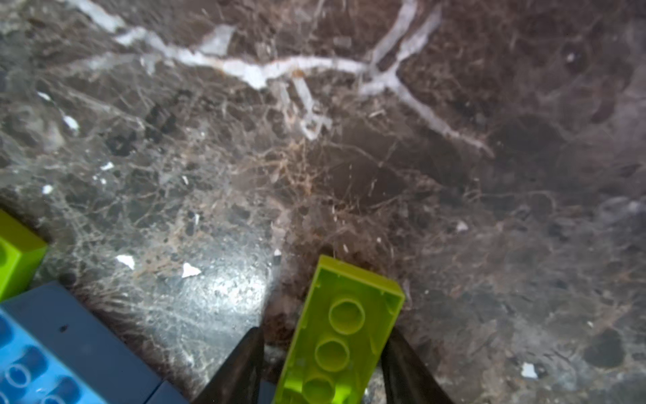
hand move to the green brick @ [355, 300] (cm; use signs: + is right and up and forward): (1.3, 2.4, -0.3)
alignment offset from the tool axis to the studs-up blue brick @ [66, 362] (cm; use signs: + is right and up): (-9.7, -0.1)
